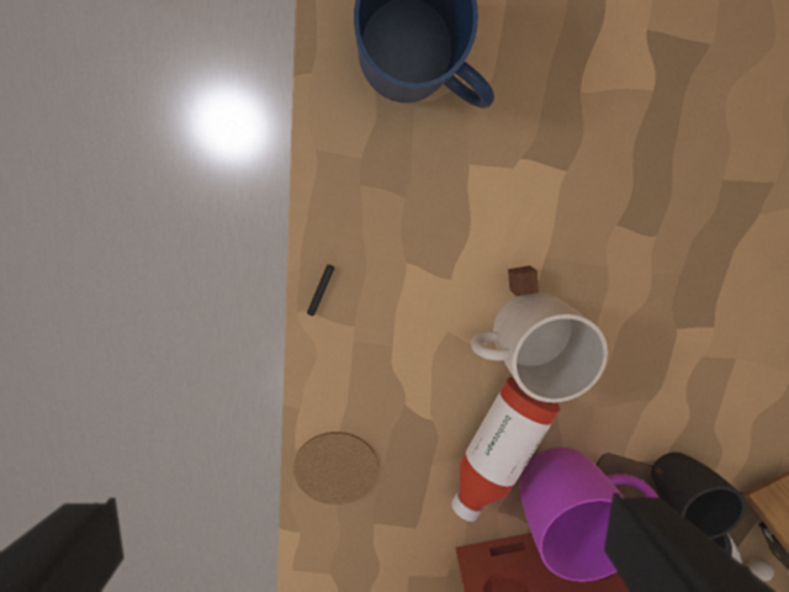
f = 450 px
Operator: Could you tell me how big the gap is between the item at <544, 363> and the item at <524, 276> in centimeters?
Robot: 0.5
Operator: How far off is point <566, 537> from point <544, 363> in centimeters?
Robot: 19.7
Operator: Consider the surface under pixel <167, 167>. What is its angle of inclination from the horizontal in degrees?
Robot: 0
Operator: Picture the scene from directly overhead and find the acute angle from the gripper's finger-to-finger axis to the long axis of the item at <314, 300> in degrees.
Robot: 67
